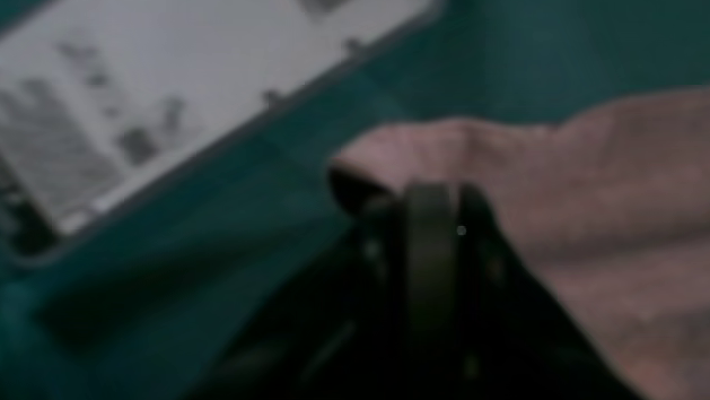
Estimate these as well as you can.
depth reading for the white labelled card at column 176, row 59: 15 cm
depth to pixel column 612, row 284: 14 cm
distance from camera to pixel column 40, row 253: 16 cm
camera-to-pixel column 96, row 184 distance: 16 cm
depth of pixel column 570, row 156: 14 cm
pixel column 550, row 93 distance from lens: 16 cm
pixel column 536, row 226 depth value: 14 cm
pixel column 536, row 226 → pixel column 88, row 201 length: 11 cm
